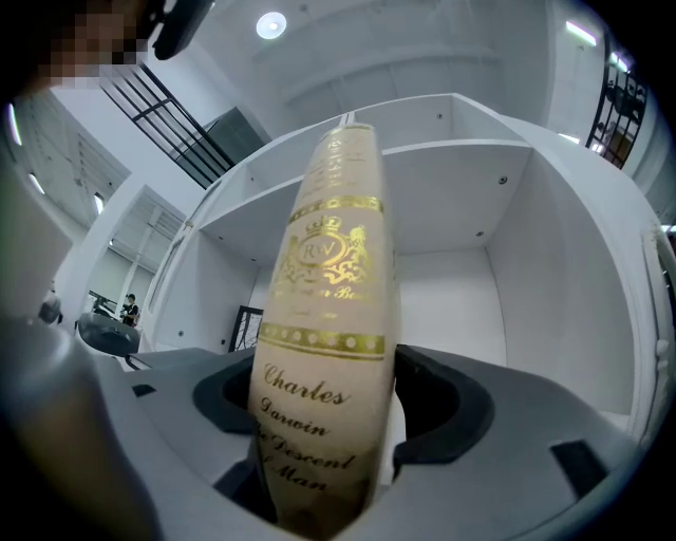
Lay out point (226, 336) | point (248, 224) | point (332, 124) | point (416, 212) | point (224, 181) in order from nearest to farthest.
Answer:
point (416, 212)
point (248, 224)
point (332, 124)
point (226, 336)
point (224, 181)

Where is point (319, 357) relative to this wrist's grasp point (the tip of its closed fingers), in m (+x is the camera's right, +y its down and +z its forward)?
(0.002, -0.025, -0.061)

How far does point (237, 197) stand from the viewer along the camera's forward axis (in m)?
0.468

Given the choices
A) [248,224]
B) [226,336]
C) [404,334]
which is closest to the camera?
[404,334]

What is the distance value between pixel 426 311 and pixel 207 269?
547 millimetres

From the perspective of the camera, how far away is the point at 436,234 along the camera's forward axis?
278mm

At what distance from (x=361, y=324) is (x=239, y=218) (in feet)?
1.184

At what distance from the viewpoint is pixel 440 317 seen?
272 mm

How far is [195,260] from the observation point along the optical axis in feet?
1.118

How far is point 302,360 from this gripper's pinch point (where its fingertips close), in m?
0.065

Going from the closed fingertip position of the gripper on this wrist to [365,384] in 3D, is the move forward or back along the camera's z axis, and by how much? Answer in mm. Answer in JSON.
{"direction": "back", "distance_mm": 62}

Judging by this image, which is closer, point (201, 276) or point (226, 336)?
point (201, 276)

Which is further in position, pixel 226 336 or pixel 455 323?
pixel 226 336

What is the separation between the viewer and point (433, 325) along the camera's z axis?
0.271 meters

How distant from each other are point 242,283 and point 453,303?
1.883 feet

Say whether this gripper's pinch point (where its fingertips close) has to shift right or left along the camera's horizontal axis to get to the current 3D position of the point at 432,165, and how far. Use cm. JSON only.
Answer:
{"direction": "right", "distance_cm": 12.9}

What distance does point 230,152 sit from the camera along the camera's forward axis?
3.168 metres

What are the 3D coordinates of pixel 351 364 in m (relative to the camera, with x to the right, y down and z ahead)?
(0.005, 0.030, 0.046)

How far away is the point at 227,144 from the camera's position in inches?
116.68

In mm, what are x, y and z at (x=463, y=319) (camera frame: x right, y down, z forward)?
(242, 99, 252)

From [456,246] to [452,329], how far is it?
0.570 ft

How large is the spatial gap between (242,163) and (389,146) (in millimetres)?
522

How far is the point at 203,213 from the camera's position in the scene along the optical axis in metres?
0.370

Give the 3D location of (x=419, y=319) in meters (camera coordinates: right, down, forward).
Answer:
(0.164, 0.102, 0.287)

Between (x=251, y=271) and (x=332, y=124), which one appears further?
(x=251, y=271)

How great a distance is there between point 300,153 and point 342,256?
22.02 inches

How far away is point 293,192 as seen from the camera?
0.240 m
